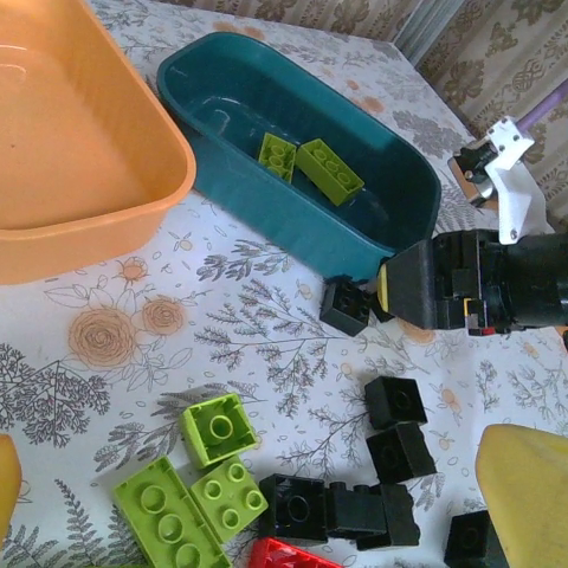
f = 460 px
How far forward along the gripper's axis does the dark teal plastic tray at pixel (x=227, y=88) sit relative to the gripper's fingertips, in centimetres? Along the tool axis, the dark teal plastic tray at pixel (x=227, y=88) sits beyond the tool tip by 41.6 cm.
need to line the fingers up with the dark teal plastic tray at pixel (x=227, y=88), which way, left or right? To reach the dark teal plastic tray at pixel (x=227, y=88), the hand has to go left.
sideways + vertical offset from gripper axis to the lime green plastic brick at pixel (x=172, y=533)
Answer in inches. To line the gripper up with the lime green plastic brick at pixel (x=172, y=533) in its own frame, it should move 1.4 in to the left and 5.4 in down.
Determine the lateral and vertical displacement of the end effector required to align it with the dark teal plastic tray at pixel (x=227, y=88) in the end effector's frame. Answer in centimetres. Aligning the claw with the dark teal plastic tray at pixel (x=227, y=88) in the tool frame takes 1.4 cm to the left and 4.9 cm up.
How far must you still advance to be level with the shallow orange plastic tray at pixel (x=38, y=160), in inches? Ignoring sideways offset, the shallow orange plastic tray at pixel (x=38, y=160) is ahead of the fingertips along the tool axis by 10.3 in.
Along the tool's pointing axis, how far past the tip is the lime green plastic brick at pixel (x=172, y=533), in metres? In the gripper's forward direction, the gap from the tips to the lime green plastic brick at pixel (x=172, y=533) measures 0.081 m.
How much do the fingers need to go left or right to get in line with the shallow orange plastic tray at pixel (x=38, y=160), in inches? The left-right offset of the shallow orange plastic tray at pixel (x=38, y=160) with respect to the end effector is 5.7 in to the left.
